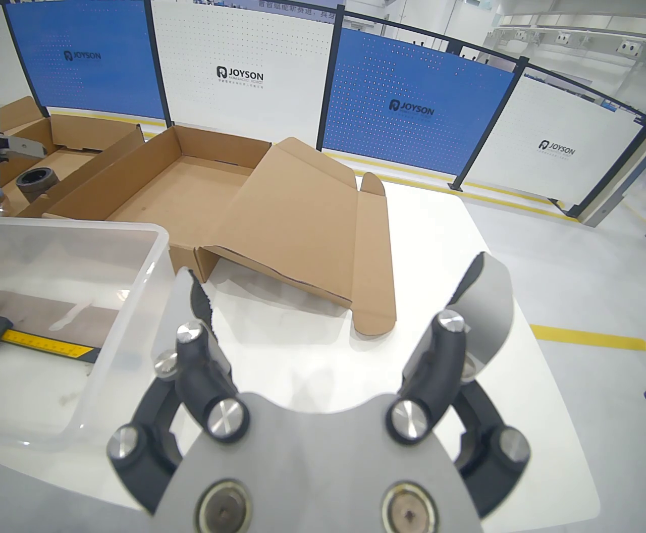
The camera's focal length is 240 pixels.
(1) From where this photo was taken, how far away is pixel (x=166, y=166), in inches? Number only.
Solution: 19.0
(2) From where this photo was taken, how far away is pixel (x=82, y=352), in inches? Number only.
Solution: 9.2
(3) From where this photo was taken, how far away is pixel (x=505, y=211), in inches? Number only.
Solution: 84.9
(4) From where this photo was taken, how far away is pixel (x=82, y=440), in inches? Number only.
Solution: 5.4
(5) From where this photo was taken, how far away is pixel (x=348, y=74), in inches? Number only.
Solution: 73.8
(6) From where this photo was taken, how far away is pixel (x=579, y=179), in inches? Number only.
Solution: 84.5
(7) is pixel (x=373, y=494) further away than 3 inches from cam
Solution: no
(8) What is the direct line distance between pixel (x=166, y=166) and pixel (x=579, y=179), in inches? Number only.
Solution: 129.9
